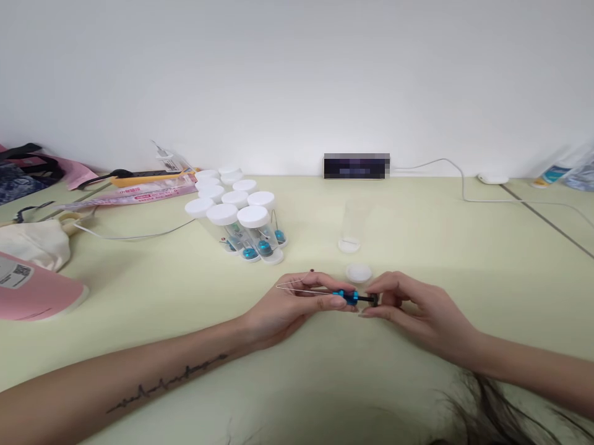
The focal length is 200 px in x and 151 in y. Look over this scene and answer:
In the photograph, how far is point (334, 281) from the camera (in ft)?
0.709

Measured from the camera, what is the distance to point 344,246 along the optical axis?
0.315 m

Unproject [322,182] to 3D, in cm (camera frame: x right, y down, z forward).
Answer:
(6.0, -12.1, 44.2)

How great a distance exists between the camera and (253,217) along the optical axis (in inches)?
8.54

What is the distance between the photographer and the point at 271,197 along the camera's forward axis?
0.244 metres

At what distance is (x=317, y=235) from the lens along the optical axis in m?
0.335

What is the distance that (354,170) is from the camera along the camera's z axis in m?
0.448

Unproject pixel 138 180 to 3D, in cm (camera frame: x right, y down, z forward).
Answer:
(-41.3, -15.0, 54.2)

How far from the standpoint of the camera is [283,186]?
439 mm

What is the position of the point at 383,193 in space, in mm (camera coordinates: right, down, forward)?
(182, -83, 398)

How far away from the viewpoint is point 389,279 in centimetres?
18.8

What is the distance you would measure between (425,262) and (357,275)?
0.412 feet

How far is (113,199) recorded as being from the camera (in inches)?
18.30

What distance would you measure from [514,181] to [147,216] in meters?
0.842

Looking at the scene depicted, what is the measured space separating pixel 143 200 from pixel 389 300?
0.562m

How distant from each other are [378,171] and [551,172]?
13.80 inches

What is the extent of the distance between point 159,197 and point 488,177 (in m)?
0.783

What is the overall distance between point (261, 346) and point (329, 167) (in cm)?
43.8
